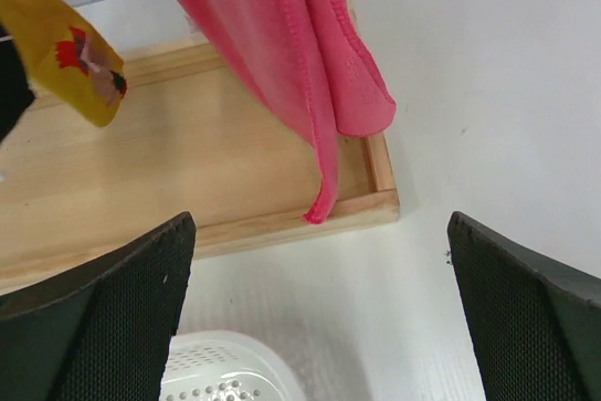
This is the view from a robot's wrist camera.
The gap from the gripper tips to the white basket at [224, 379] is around 294 mm.
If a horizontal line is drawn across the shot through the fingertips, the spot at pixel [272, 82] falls above it.
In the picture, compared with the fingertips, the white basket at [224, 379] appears lower.
